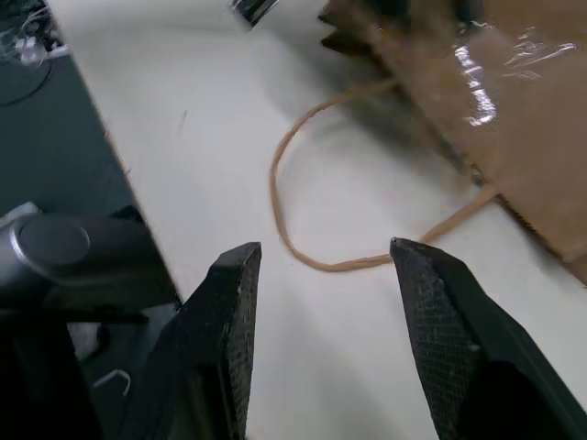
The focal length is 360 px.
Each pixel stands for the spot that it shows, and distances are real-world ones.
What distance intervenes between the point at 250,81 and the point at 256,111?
2.4 cm

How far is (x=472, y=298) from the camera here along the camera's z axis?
68 mm

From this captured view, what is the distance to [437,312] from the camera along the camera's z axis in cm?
7.2

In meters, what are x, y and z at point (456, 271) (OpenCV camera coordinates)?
(0.035, 0.011, 0.075)

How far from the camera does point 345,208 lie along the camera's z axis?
17.8cm

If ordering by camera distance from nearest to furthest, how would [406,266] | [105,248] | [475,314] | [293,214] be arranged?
[475,314] < [406,266] < [293,214] < [105,248]

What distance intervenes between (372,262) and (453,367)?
0.100 metres

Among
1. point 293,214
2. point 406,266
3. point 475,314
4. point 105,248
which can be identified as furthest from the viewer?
point 105,248

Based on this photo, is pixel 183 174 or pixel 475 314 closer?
pixel 475 314

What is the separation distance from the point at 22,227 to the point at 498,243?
13.90 inches

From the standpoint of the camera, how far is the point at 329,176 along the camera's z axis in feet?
0.611

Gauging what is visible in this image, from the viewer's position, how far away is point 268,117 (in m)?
0.206

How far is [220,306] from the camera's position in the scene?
0.068 m

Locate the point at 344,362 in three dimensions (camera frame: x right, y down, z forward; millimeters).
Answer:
(22, 55, 141)

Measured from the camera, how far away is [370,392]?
133 millimetres

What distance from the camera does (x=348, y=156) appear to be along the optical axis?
191 millimetres

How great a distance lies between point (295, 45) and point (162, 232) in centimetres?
14.3

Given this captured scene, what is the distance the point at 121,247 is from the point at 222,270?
1.047 feet

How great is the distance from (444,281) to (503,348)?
16 mm

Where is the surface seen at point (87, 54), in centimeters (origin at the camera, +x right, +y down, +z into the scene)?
(-13.7, -11.3, 24.3)

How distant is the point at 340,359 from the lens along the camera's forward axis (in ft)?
0.466

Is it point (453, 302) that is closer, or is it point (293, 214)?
point (453, 302)

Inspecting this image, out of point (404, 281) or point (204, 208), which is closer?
point (404, 281)
